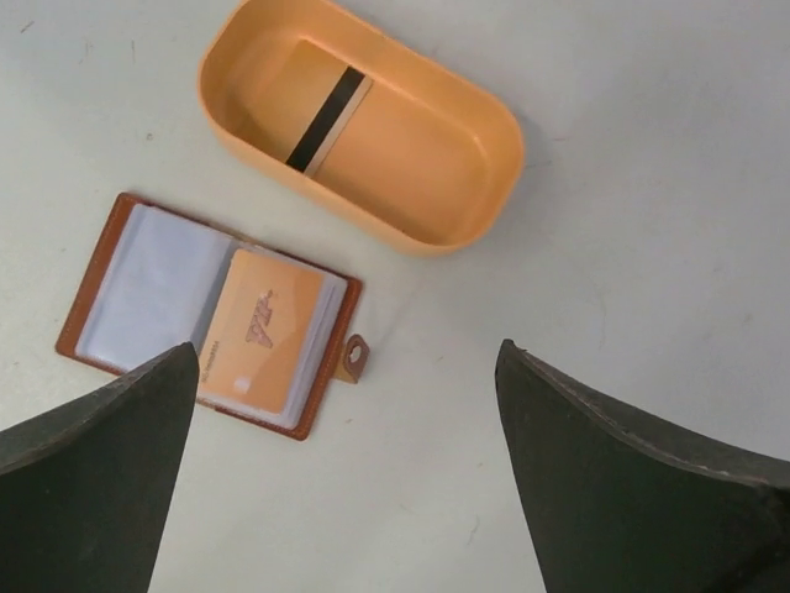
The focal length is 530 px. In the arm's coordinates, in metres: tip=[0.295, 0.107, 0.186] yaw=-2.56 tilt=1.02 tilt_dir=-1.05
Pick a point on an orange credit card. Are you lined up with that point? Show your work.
Orange credit card: pixel (270, 290)
Where the gripper would land if lowered straight down: (320, 361)
Offset right in the picture: about -0.029 m
Offset up in the picture: about 0.041 m
Picture right, in the arm's axes = (cos(yaw), sin(yaw)) = (cos(-2.56), sin(-2.56)) = (-0.836, -0.549)
Picture up, in the arm's axes = (-sin(yaw), cos(yaw)) = (0.549, -0.836)
Move = offset right * picture right + offset up * picture up = -0.029 * (-0.836, -0.549) + 0.041 * (0.549, -0.836) = (0.047, -0.018) m
New position = tip + move = (0.295, 0.107) + (0.047, -0.018) = (0.342, 0.089) m
Length of the move = sqrt(0.047^2 + (-0.018)^2) = 0.050 m
Lined up (within 0.02 m)? 0.050 >= 0.02, so no
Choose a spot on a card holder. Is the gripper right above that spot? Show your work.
Card holder: pixel (201, 268)
Where the gripper would land if lowered straight down: (320, 361)
Offset right in the picture: about -0.071 m
Offset up in the picture: about 0.054 m
Picture right, in the arm's axes = (cos(yaw), sin(yaw)) = (cos(-2.56), sin(-2.56)) = (-0.836, -0.549)
Picture up, in the arm's axes = (-sin(yaw), cos(yaw)) = (0.549, -0.836)
Move = offset right * picture right + offset up * picture up = -0.071 * (-0.836, -0.549) + 0.054 * (0.549, -0.836) = (0.089, -0.006) m
New position = tip + move = (0.295, 0.107) + (0.089, -0.006) = (0.384, 0.101) m
Length of the move = sqrt(0.089^2 + (-0.006)^2) = 0.089 m
Lined up (within 0.02 m)? 0.089 >= 0.02, so no
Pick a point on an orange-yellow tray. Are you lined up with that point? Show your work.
Orange-yellow tray: pixel (336, 110)
Where the gripper would land if lowered straight down: (320, 361)
Offset right in the picture: about 0.008 m
Offset up in the picture: about 0.158 m
Picture right, in the arm's axes = (cos(yaw), sin(yaw)) = (cos(-2.56), sin(-2.56)) = (-0.836, -0.549)
Picture up, in the arm's axes = (-sin(yaw), cos(yaw)) = (0.549, -0.836)
Move = offset right * picture right + offset up * picture up = 0.008 * (-0.836, -0.549) + 0.158 * (0.549, -0.836) = (0.080, -0.136) m
New position = tip + move = (0.295, 0.107) + (0.080, -0.136) = (0.375, -0.029) m
Length of the move = sqrt(0.080^2 + (-0.136)^2) = 0.158 m
Lined up (within 0.02 m)? 0.158 >= 0.02, so no
